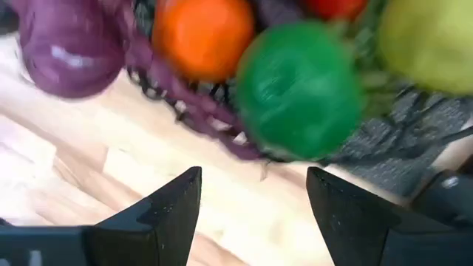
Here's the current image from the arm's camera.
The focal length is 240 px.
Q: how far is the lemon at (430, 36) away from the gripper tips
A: 115 mm.
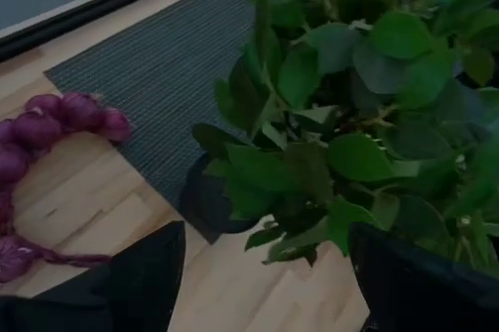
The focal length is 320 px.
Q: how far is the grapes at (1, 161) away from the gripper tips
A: 356 mm.
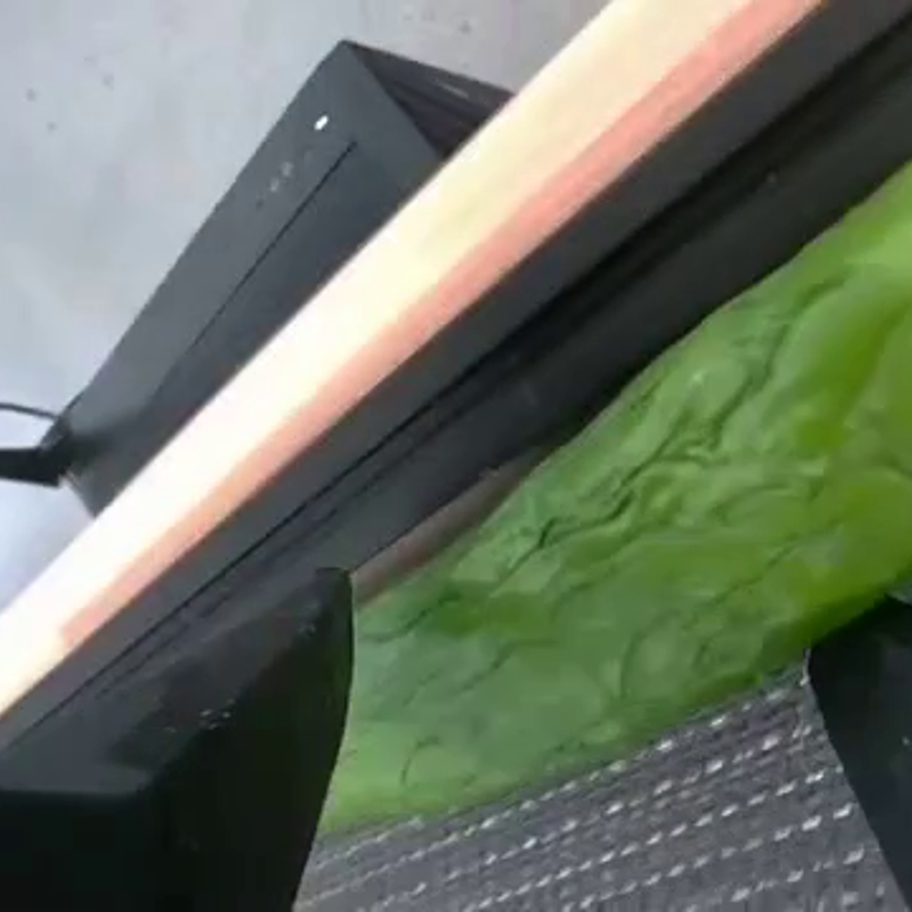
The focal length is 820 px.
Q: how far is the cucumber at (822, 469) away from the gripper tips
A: 35 mm.
